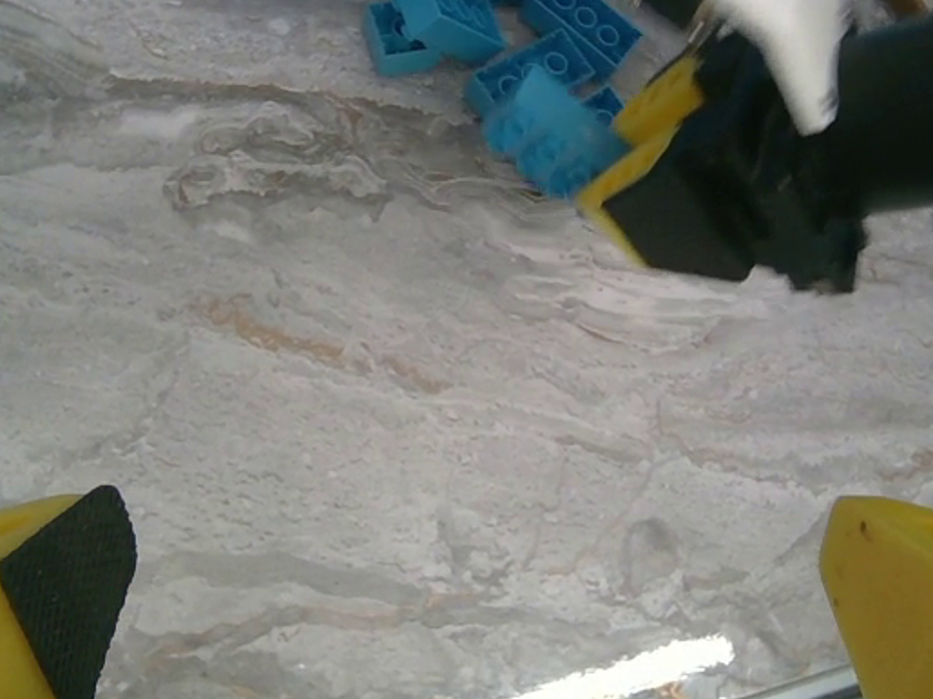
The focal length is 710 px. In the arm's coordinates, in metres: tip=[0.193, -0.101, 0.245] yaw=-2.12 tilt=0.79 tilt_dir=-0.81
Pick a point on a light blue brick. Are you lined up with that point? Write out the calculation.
Light blue brick: at (562, 4)
Going straight down, the gripper lands at: (334, 510)
Gap right in the image ≈ 0.112 m
Gap up in the image ≈ 0.270 m
Image right, in the arm's axes = (cos(yaw), sin(yaw)) = (cos(-2.12), sin(-2.12)) = (-0.522, -0.853)
Image up, in the arm's axes = (-sin(yaw), cos(yaw)) = (0.853, -0.522)
Move = gap right · image right + gap up · image up = 0.112 · (-0.522, -0.853) + 0.270 · (0.853, -0.522) = (0.172, -0.236) m
New position = tip + move = (0.193, -0.101) + (0.172, -0.236) = (0.365, -0.337) m
Distance to move = √(0.172² + (-0.236)²) = 0.292 m
Lined up (within 0.02 m)? 0.292 ≥ 0.02, so no
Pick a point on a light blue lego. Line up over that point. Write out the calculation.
Light blue lego: at (448, 15)
Going straight down, the gripper lands at: (334, 510)
Gap right in the image ≈ 0.040 m
Gap up in the image ≈ 0.230 m
Image right, in the arm's axes = (cos(yaw), sin(yaw)) = (cos(-2.12), sin(-2.12)) = (-0.522, -0.853)
Image up, in the arm's axes = (-sin(yaw), cos(yaw)) = (0.853, -0.522)
Move = gap right · image right + gap up · image up = 0.040 · (-0.522, -0.853) + 0.230 · (0.853, -0.522) = (0.175, -0.154) m
New position = tip + move = (0.193, -0.101) + (0.175, -0.154) = (0.368, -0.255) m
Distance to move = √(0.175² + (-0.154)²) = 0.233 m
Already lined up (within 0.02 m)? 0.233 ≥ 0.02, so no
